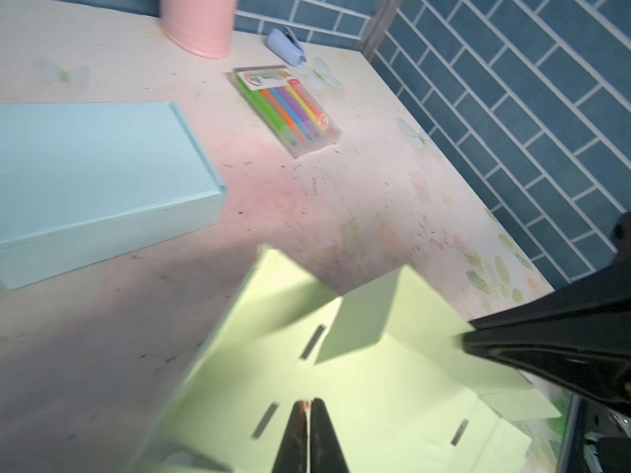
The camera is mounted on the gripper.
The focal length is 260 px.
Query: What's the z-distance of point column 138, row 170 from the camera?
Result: 202 mm
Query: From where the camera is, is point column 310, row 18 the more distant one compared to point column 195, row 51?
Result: Yep
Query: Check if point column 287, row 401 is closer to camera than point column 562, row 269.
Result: Yep
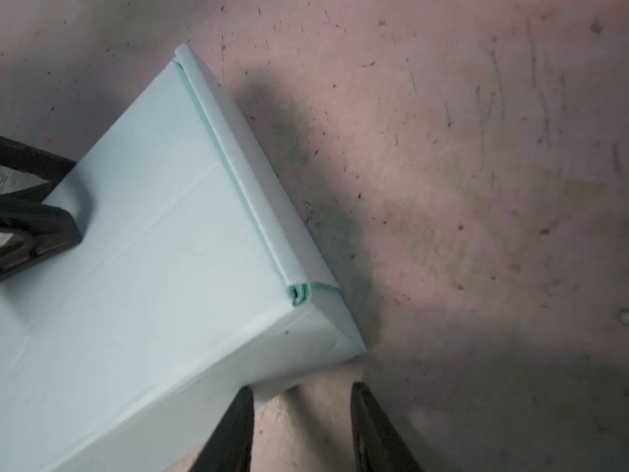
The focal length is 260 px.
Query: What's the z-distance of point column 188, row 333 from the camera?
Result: 77 mm
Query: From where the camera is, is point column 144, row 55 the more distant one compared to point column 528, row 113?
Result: Yep
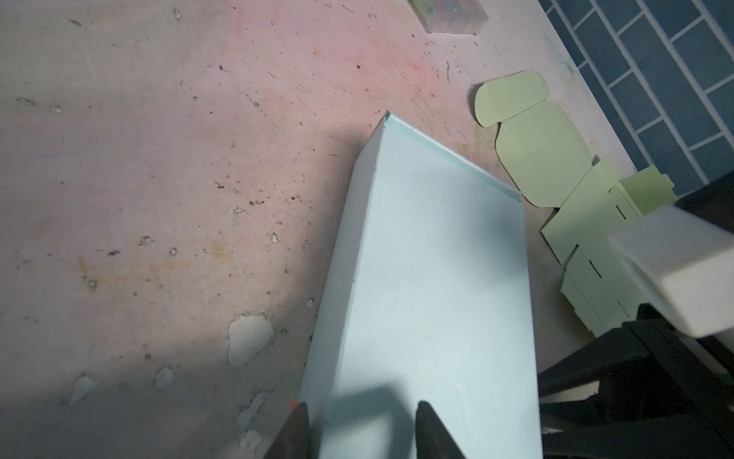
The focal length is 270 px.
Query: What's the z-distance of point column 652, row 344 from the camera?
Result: 132 mm
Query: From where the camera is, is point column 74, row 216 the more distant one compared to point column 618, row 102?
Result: Nope
